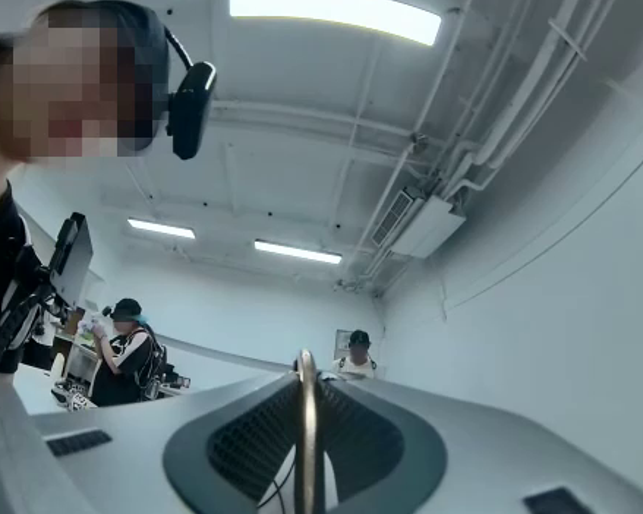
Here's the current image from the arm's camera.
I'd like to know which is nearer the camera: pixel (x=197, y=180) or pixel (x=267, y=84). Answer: Pixel (x=267, y=84).
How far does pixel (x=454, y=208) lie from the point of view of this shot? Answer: 6.6ft.
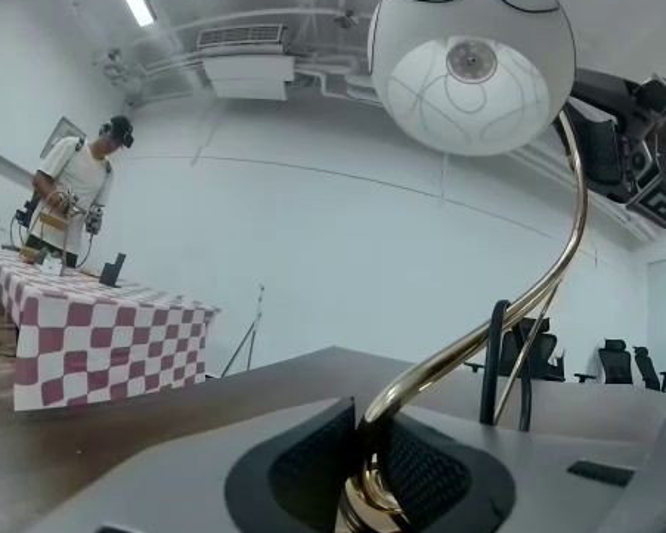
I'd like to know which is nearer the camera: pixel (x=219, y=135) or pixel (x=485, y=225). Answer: Pixel (x=485, y=225).
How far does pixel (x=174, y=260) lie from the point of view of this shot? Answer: 6.3ft.
